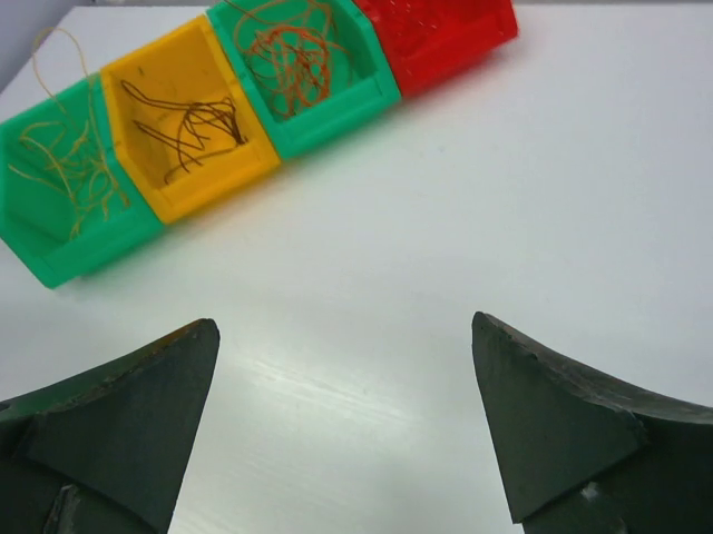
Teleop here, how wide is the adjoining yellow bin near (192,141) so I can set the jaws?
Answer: About 11.9 centimetres
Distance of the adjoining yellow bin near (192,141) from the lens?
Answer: About 46.1 centimetres
